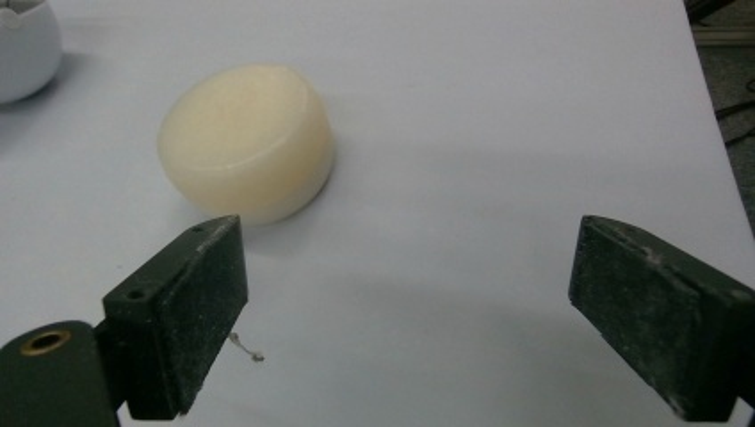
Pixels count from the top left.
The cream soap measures 0.061 metres across.
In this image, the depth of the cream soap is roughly 0.135 metres.
